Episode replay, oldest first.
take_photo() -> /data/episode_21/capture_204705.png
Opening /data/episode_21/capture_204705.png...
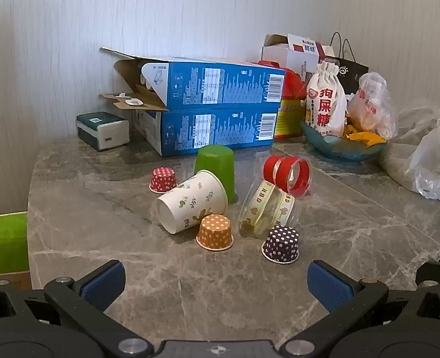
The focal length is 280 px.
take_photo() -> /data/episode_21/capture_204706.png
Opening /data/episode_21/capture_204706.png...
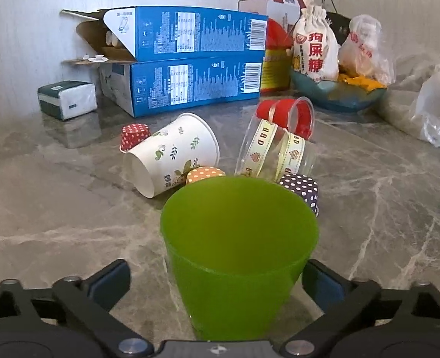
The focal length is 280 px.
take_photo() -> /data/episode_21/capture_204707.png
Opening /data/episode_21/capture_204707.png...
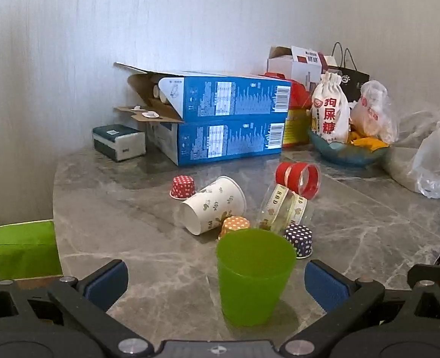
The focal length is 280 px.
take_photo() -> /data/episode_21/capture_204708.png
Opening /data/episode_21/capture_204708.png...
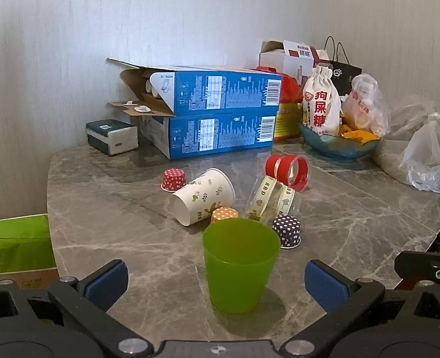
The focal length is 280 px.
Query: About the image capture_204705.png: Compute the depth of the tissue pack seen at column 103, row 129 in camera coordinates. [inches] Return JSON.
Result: {"value_in": 23.4}
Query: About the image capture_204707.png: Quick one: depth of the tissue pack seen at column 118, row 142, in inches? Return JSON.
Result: {"value_in": 25.0}
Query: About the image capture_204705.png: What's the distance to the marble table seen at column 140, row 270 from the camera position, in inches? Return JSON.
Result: {"value_in": 11.9}
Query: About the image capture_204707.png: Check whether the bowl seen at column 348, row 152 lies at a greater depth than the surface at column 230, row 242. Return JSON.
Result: {"value": true}
